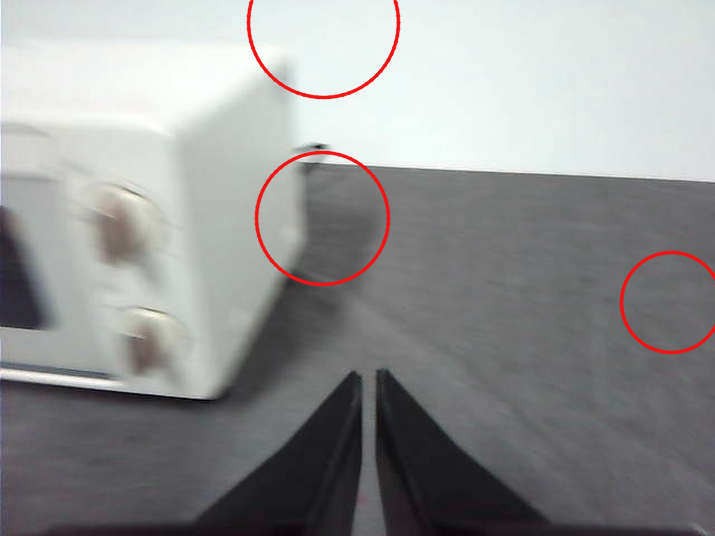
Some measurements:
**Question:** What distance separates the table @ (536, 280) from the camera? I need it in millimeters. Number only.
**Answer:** 486

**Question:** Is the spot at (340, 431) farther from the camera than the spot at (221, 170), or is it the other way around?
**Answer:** spot at (221, 170)

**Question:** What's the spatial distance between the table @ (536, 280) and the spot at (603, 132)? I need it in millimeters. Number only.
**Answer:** 306

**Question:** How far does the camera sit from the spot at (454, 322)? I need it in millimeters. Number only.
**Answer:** 433

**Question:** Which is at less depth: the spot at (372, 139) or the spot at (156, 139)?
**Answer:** spot at (156, 139)

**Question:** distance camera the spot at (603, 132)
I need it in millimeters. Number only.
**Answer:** 671

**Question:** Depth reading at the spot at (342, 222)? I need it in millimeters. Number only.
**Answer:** 587

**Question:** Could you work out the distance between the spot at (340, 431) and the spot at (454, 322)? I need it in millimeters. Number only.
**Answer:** 352

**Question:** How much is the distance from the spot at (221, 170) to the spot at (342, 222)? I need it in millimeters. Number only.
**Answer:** 307

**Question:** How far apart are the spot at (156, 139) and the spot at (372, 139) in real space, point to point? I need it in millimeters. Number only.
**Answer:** 513

